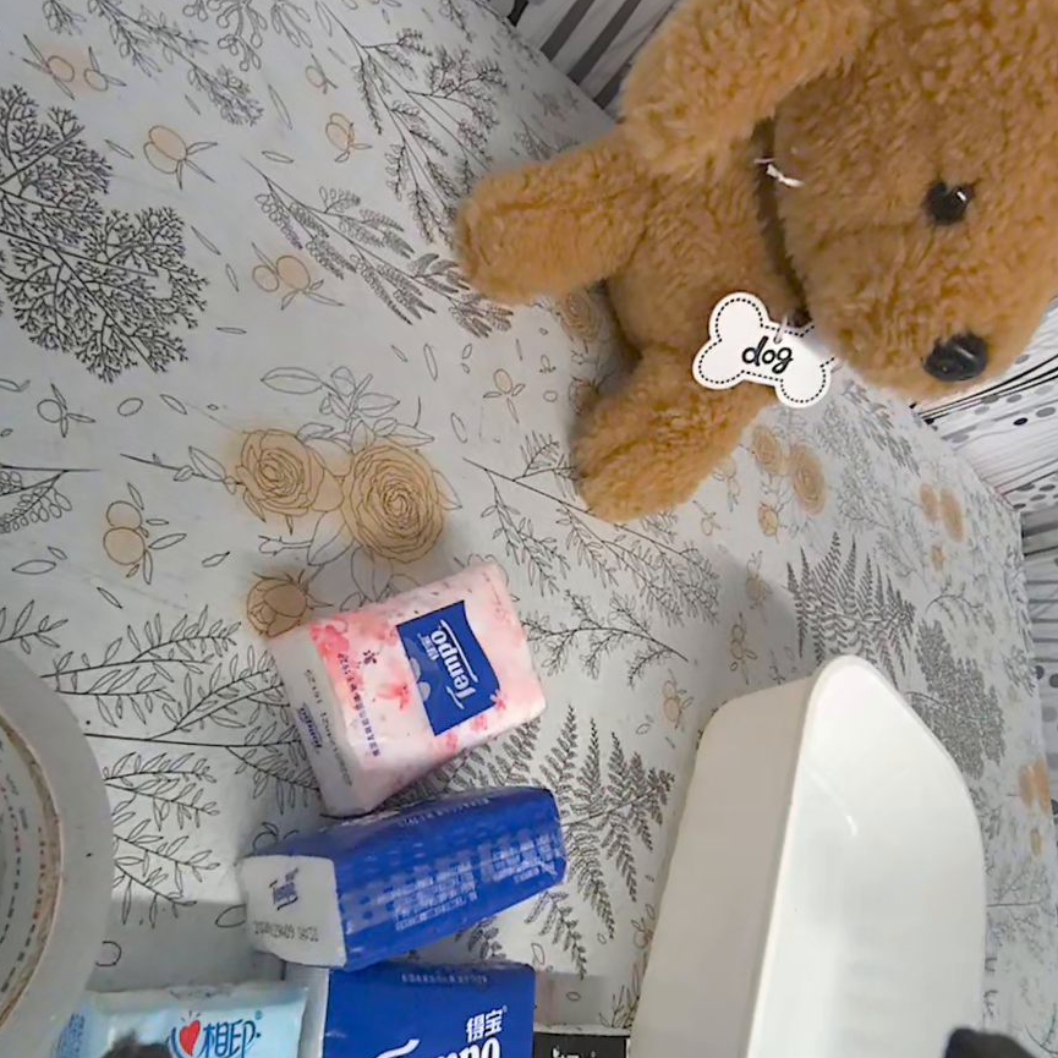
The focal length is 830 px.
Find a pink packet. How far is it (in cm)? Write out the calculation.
Position in the image: (412, 679)
Edge pixels: (299, 730), (528, 648)
Size in the image = sqrt((528 - 299)**2 + (730 - 648)**2) = 243 px
Real size ~ 7.6 cm
Depth = focal length * real size / size in the image = 830 * 7.6 / 243 = 26.0 cm
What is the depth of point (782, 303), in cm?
29.0
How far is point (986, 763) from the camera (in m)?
0.59
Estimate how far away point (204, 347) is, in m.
0.25
